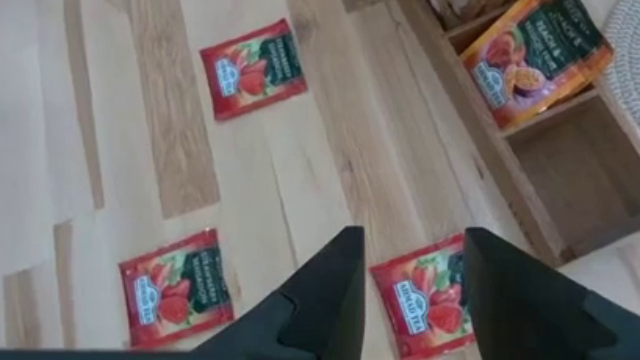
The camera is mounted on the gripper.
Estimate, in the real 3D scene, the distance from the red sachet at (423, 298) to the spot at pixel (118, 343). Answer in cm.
21.1
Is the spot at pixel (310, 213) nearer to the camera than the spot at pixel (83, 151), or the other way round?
spot at pixel (310, 213)
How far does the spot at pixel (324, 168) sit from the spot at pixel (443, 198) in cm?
8.7
